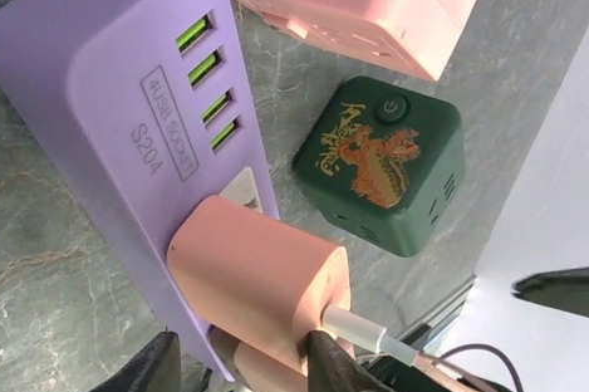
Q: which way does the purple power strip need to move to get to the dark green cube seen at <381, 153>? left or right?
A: right
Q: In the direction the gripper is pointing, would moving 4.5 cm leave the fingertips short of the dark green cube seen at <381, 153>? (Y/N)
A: Y
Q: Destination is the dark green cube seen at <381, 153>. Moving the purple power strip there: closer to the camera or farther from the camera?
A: farther
